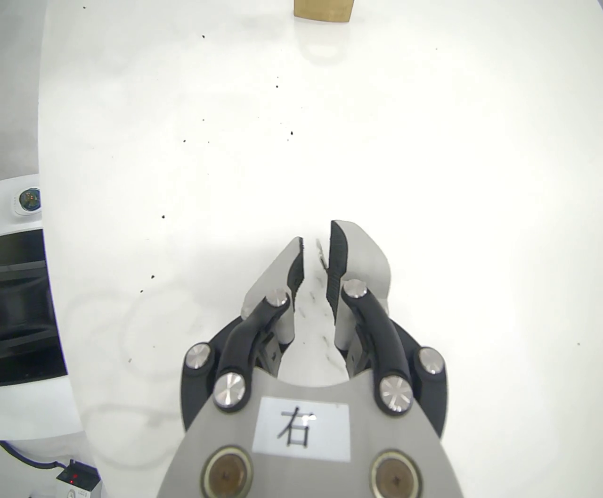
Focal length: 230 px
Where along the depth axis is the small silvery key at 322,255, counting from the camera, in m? about 0.151 meters
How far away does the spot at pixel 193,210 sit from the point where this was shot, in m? about 0.152 meters
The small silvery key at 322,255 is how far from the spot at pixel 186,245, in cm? about 9.2 centimeters
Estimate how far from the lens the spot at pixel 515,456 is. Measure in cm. about 14.4 centimeters
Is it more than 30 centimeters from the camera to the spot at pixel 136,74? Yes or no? no
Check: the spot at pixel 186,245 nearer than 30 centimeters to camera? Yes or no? yes
